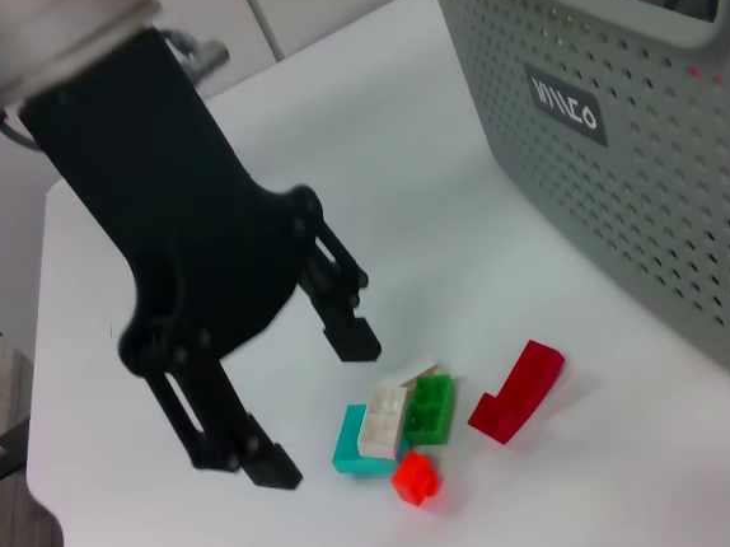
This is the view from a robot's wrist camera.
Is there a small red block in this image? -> Yep
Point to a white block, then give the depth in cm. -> (389, 417), 33 cm
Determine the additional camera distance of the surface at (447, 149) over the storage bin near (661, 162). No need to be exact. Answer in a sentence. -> Relative to the storage bin near (661, 162), the surface at (447, 149) is further back by 24 cm.
